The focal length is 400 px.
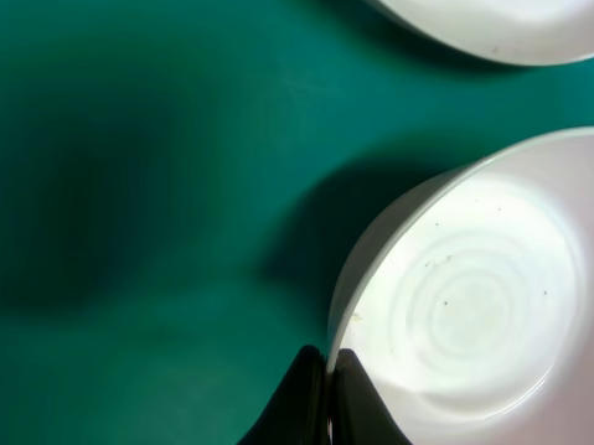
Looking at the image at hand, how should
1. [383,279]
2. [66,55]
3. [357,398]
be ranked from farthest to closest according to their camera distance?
[383,279], [66,55], [357,398]

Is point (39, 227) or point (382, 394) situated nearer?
point (39, 227)

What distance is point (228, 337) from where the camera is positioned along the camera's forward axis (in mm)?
123

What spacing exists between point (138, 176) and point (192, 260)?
27mm

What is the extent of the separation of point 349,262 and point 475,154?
58 mm

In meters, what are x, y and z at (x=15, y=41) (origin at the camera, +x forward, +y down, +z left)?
(0.097, -0.042, 0.065)

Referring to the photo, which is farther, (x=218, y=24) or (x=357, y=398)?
(x=218, y=24)

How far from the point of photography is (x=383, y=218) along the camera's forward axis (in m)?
0.12

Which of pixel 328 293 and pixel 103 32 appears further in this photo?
pixel 328 293

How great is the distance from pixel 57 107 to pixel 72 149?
0.01 m

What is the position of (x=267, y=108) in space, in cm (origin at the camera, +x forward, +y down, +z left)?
(11.4, -3.2, 0.8)

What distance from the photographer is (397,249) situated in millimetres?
120

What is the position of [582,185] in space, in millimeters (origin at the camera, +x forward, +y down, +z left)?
(105, -10, -79)

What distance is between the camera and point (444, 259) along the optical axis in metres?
0.12

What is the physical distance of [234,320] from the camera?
122 mm

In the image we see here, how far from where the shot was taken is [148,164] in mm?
108

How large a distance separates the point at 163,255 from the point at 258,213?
2.9 centimetres

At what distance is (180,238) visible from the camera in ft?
0.37

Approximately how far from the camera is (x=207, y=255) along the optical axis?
0.383 ft

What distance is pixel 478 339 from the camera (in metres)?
0.13

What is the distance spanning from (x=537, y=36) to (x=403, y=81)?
0.04 metres

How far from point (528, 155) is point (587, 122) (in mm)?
73

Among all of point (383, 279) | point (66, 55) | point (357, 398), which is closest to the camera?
point (357, 398)
